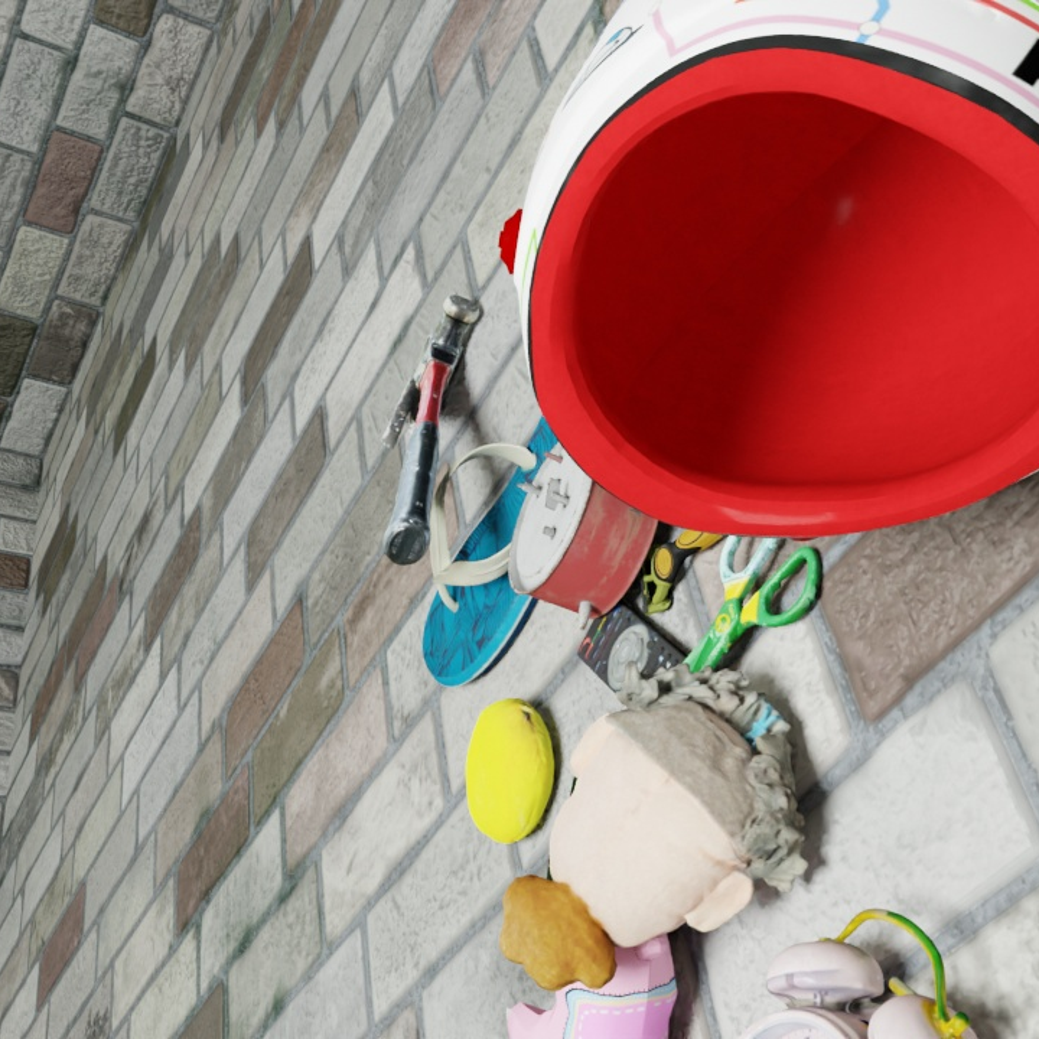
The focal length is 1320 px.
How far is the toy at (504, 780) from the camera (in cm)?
86.1
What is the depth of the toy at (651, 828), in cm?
64.1
